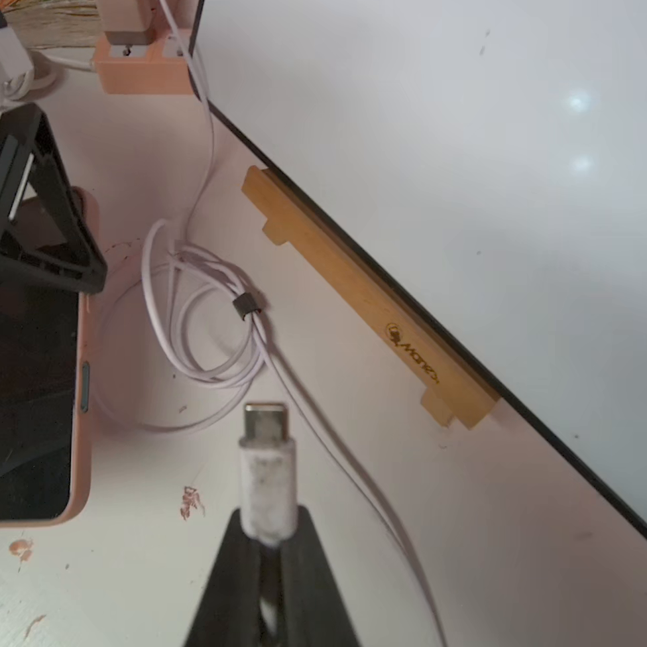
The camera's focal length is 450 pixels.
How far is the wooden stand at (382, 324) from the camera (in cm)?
25.7
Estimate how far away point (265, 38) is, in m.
0.28
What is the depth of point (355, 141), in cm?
25.3
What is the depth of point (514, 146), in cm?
19.6
